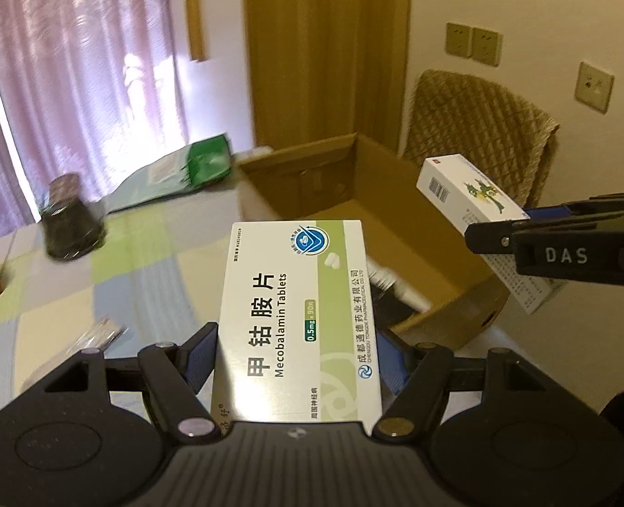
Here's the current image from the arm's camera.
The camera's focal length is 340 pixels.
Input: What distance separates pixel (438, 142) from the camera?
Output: ~827 millimetres
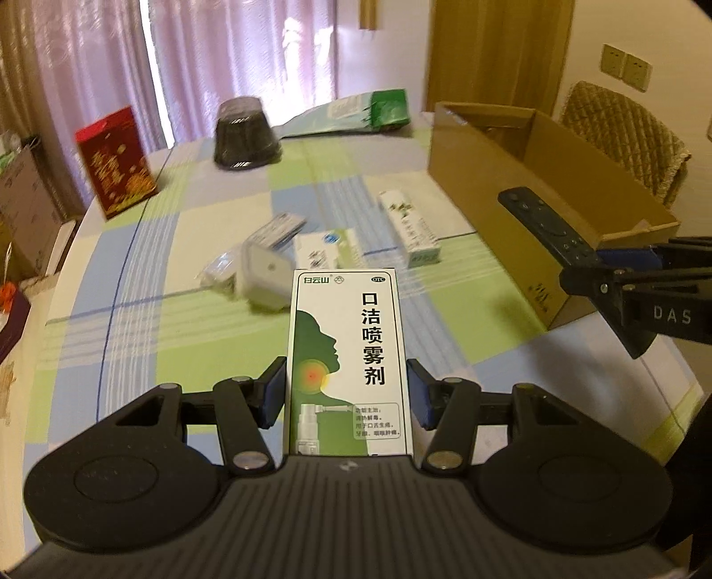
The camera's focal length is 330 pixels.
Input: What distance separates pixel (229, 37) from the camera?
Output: ~1051 millimetres
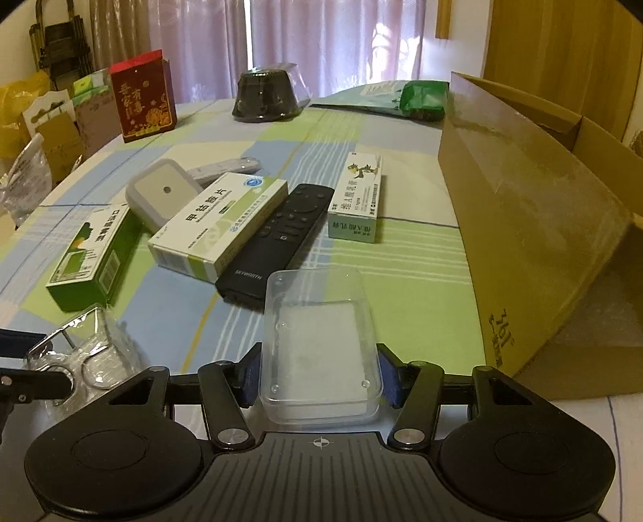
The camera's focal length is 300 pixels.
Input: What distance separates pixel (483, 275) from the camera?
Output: ~187 millimetres
